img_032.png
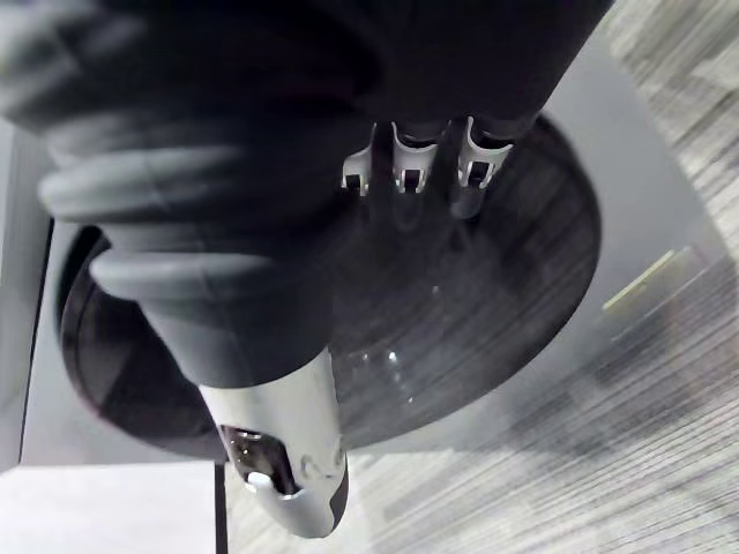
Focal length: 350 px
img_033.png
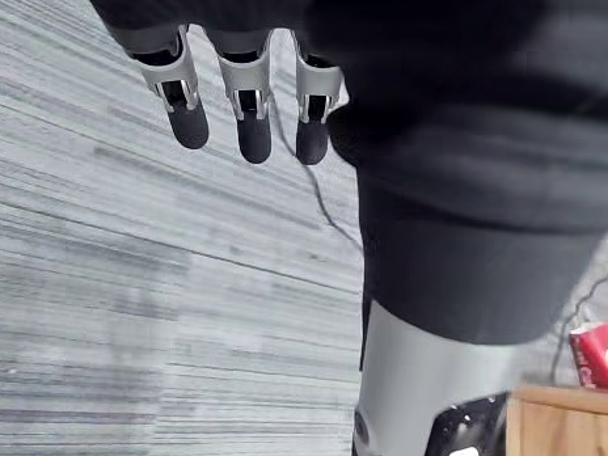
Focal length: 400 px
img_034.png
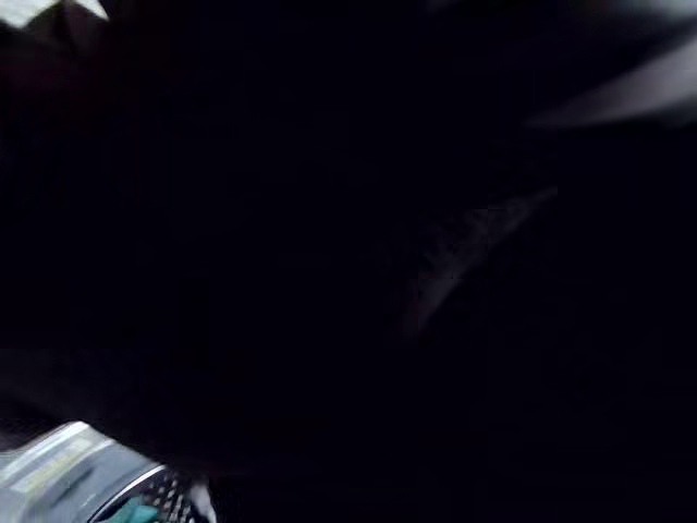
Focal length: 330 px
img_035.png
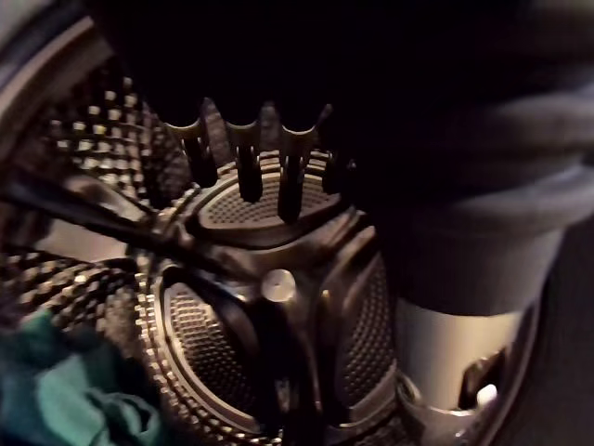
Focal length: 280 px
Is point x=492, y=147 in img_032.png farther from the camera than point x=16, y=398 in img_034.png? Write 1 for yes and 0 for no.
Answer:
1
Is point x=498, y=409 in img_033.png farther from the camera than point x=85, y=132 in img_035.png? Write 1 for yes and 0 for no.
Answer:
0
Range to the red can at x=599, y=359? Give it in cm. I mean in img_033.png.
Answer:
130.4
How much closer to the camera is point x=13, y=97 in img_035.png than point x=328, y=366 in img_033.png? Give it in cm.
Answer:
59.6
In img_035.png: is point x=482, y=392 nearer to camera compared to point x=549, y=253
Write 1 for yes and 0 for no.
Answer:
0
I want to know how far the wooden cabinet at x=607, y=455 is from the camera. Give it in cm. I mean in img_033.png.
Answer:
80.6
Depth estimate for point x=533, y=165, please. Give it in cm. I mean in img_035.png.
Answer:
6.7
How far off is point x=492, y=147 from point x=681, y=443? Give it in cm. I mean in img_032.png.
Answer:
54.8
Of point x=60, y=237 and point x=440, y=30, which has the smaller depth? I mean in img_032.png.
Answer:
point x=440, y=30
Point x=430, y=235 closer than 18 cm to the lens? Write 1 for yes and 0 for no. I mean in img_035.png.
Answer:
1
